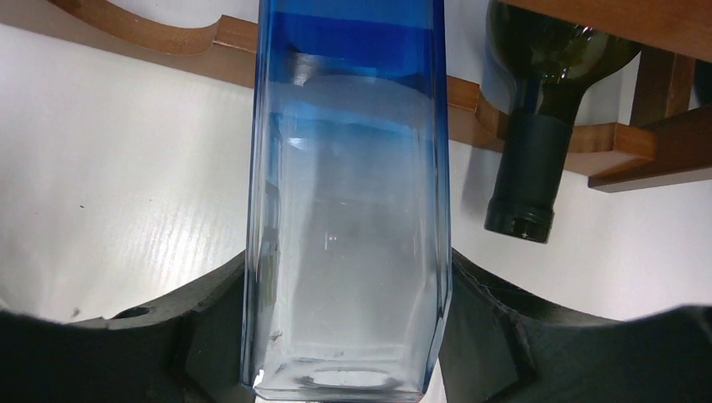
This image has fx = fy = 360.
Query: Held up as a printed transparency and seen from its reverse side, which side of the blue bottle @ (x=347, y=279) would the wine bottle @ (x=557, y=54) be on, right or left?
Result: Left
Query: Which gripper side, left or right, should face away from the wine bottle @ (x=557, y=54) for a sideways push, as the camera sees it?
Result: Left
